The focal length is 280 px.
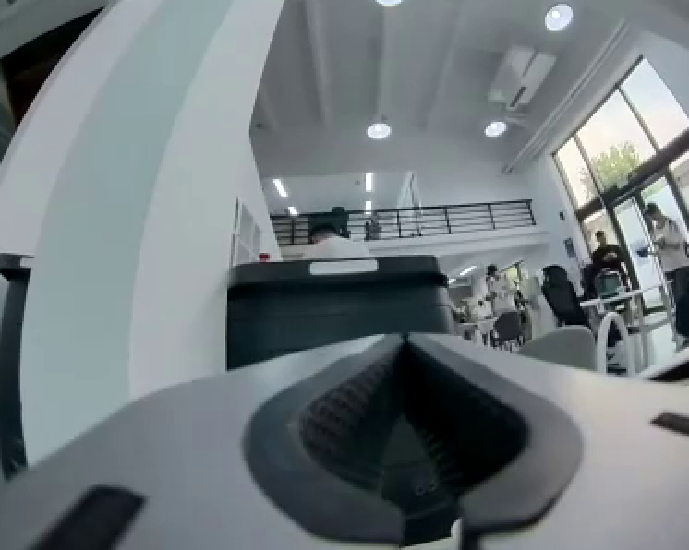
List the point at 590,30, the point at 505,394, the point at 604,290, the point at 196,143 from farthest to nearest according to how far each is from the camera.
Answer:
the point at 590,30 → the point at 604,290 → the point at 196,143 → the point at 505,394

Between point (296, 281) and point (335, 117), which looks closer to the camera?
point (296, 281)

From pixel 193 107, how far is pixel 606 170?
6.27 meters

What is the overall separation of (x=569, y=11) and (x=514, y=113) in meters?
2.68

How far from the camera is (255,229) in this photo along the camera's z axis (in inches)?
100.22

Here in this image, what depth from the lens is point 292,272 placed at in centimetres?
52.6

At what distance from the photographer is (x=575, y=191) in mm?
4504

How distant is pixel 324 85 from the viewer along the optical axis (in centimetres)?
459.7

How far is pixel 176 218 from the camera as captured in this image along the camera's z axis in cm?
35.1

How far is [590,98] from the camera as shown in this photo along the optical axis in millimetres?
3210

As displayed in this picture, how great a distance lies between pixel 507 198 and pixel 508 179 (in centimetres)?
51.5

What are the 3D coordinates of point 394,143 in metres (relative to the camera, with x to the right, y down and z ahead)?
(1.075, -2.969, 5.742)

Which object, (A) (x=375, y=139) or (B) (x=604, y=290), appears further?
(A) (x=375, y=139)

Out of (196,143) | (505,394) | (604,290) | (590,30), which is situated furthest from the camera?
(590,30)

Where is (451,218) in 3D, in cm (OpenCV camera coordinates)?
(230.8, -116.6, 565.3)

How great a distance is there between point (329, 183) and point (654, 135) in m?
6.45

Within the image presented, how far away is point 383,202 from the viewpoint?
598.9cm

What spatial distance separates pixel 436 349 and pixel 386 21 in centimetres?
507.8

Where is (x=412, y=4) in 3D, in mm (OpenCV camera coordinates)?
(882, -4058, 2862)

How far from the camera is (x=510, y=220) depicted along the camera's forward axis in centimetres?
557.4

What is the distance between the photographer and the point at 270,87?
474.8 cm

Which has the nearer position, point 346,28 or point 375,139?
point 346,28

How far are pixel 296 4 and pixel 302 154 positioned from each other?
3.10 metres
